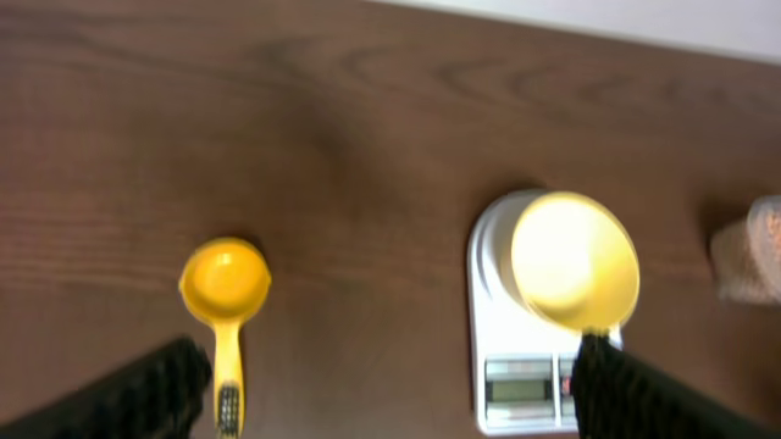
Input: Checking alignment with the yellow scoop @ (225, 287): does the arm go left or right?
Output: left
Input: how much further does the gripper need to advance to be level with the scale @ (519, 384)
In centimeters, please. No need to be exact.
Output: about 18 centimeters
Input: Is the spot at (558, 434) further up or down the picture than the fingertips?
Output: down
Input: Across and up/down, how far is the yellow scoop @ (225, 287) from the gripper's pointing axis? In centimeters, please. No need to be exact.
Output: left: 14 centimeters, down: 12 centimeters
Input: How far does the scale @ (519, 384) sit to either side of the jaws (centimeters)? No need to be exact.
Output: right: 11 centimeters
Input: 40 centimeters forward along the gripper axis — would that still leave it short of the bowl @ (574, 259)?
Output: no
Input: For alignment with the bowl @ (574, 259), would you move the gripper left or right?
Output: right
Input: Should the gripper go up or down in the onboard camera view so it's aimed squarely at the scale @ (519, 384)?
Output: down
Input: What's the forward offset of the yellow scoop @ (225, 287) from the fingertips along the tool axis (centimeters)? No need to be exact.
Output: about 20 centimeters
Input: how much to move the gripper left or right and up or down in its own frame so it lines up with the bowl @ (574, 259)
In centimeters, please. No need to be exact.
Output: right: 17 centimeters, down: 13 centimeters
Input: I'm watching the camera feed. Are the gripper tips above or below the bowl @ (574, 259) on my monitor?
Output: below
